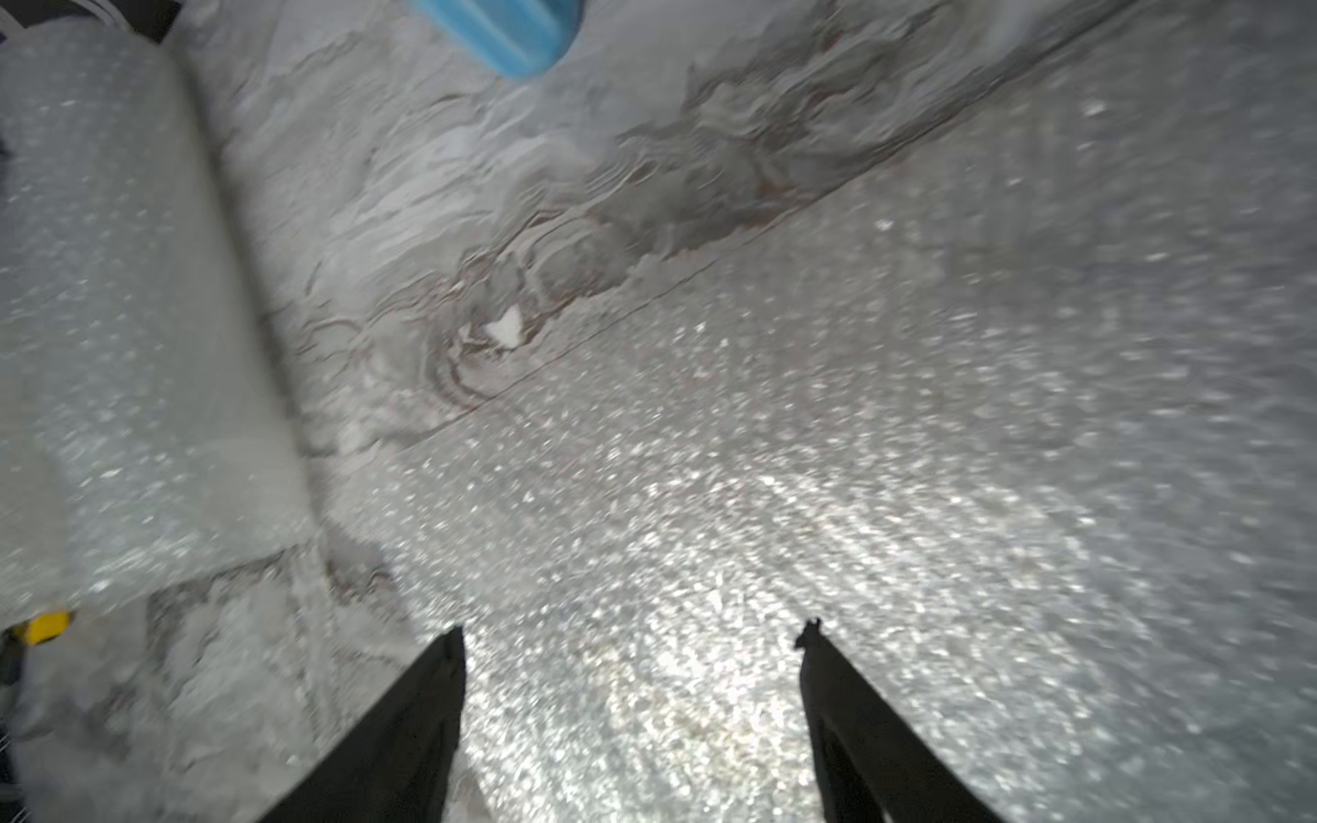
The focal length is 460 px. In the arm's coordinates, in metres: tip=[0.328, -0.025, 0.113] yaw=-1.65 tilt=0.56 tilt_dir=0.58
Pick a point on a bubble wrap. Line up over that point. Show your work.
Bubble wrap: pixel (153, 487)
Where the gripper would land: (731, 528)
Gap right in the image ≈ -0.269 m
Gap up in the image ≈ 0.008 m
Image right, in the arm's axes = (cos(yaw), sin(yaw)) = (cos(-1.65), sin(-1.65)) = (-0.079, -0.997)
Image up, in the arm's axes = (-sin(yaw), cos(yaw)) = (0.997, -0.079)
Move = gap right × image right + gap up × image up = -0.269 × (-0.079, -0.997) + 0.008 × (0.997, -0.079) = (0.029, 0.268) m
Target = tip + move = (0.328, -0.025) + (0.029, 0.268) = (0.357, 0.243) m
Distance to move = √(0.029² + 0.268²) = 0.270 m
Lined up before the move (within 0.02 m)? 0.270 ≥ 0.02, so no
